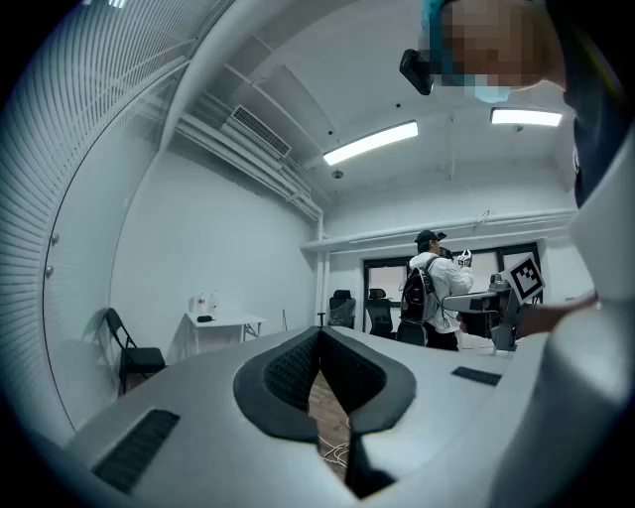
Operator: Can you tell how far the spot at <247, 321> is from the camera, in m?
Robot: 1.51 metres
Operator: is the spot at <310, 283> further away than 2 metres from cam
Robot: yes
Operator: Let me know the depth of the spot at <400, 281>. Use m.
Robot: 2.73 metres
Operator: Say which is more distant from the camera: the spot at <326, 198> or the spot at <381, 319>.
Robot: the spot at <326, 198>
